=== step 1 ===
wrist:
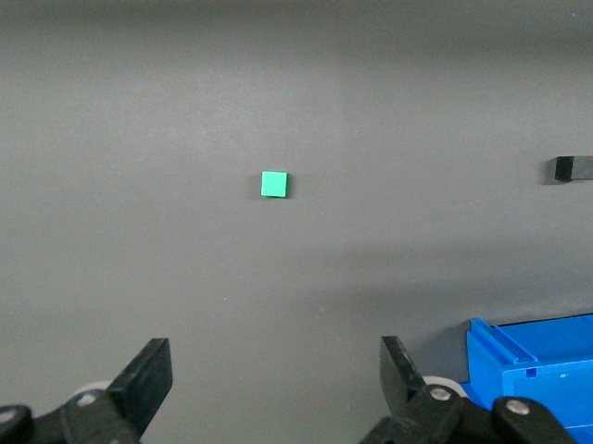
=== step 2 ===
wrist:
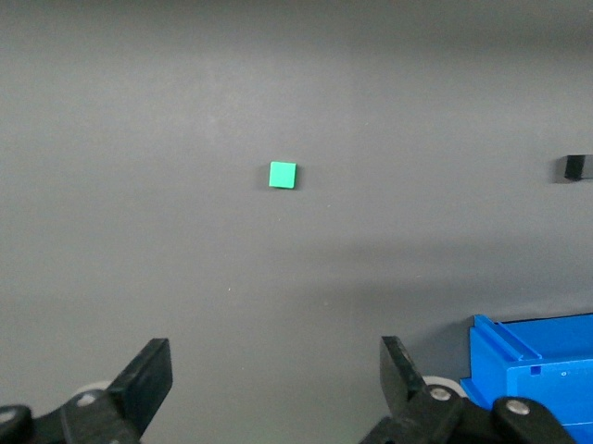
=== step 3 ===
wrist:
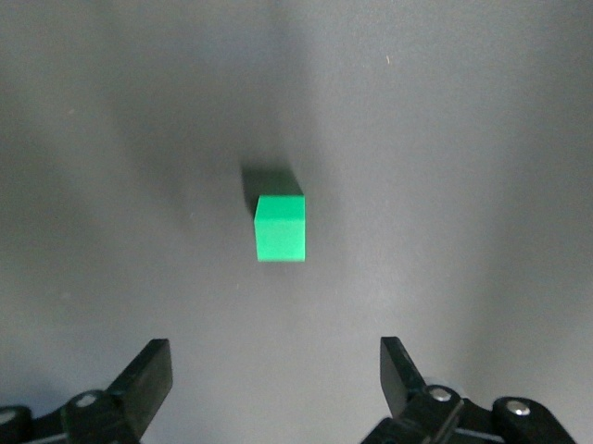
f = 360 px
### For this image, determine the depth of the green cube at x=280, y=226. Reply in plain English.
The depth is 25 centimetres.

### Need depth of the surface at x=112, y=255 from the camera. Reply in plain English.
31 centimetres, roughly.

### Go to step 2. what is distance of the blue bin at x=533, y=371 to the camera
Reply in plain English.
Its depth is about 45 centimetres.

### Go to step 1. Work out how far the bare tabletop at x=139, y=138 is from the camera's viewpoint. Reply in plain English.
The depth is 55 centimetres.

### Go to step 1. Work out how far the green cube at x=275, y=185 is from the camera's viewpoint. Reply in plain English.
Its depth is about 53 centimetres.

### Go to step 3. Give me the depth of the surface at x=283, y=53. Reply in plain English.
I'd say 22 centimetres.

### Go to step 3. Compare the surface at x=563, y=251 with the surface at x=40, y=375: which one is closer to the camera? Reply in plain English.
The surface at x=563, y=251 is closer.

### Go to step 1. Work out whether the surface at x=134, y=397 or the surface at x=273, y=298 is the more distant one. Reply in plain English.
The surface at x=273, y=298 is further away.

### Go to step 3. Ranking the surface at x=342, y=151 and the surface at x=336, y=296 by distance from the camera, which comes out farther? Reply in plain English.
Looks like the surface at x=336, y=296.

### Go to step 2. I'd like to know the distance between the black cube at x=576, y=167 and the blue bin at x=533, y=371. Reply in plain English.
I get 30 centimetres.

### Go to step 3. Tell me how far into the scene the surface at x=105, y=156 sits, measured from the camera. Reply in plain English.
Roughly 26 centimetres from the viewpoint.

